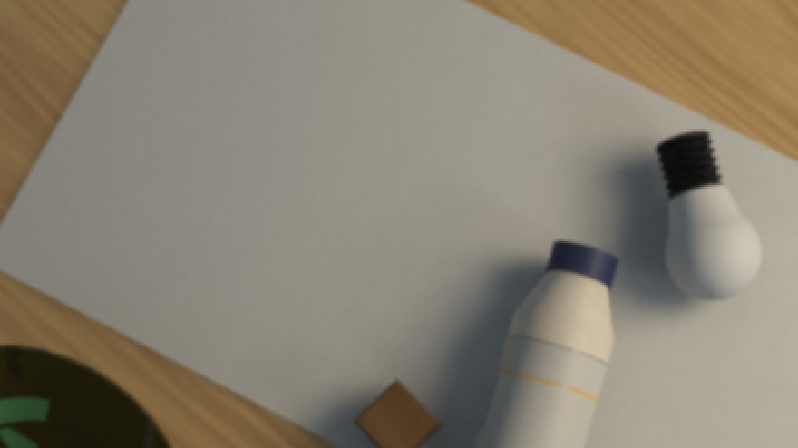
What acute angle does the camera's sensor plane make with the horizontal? ~13°
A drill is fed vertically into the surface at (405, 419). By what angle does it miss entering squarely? ~0°
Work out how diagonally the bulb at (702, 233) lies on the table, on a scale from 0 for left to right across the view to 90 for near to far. ~77°
